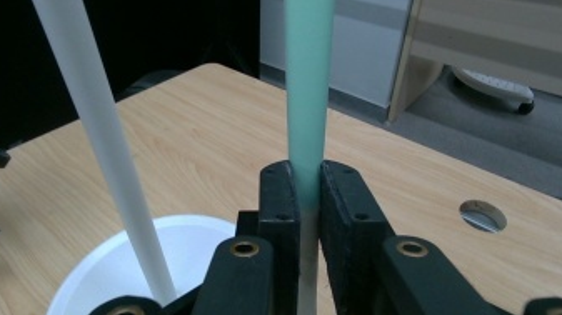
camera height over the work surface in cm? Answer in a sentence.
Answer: It's 30.7 centimeters up.
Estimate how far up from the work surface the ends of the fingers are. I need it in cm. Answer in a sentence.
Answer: The tips are 23.0 centimeters up.
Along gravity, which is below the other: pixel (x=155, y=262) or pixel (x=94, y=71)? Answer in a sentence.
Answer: It's pixel (x=155, y=262).
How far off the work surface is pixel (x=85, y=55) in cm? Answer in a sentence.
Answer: Its height is 24.3 centimeters.
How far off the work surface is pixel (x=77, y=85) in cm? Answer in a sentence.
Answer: Its height is 22.9 centimeters.
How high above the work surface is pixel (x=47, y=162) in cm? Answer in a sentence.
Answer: It's 0.0 centimeters up.
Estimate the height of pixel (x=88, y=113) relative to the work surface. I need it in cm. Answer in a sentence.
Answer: Its height is 21.4 centimeters.
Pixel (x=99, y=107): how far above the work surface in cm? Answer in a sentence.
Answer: Its height is 21.6 centimeters.
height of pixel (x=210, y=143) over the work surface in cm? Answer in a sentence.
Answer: Its height is 0.0 centimeters.
